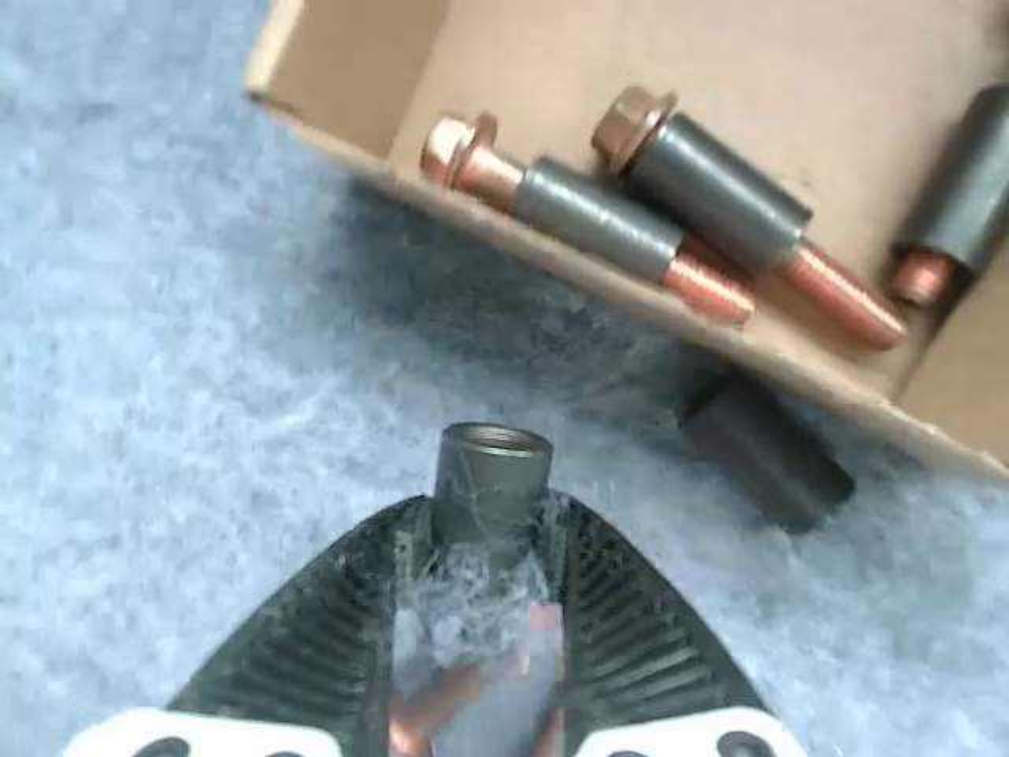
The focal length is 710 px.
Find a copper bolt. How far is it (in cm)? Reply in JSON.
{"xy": [926, 272], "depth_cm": 13.7}
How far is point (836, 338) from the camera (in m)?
0.151
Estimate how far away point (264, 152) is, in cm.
16.5
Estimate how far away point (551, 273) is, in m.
0.157
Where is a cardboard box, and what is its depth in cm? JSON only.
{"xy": [842, 95], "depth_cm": 14.8}
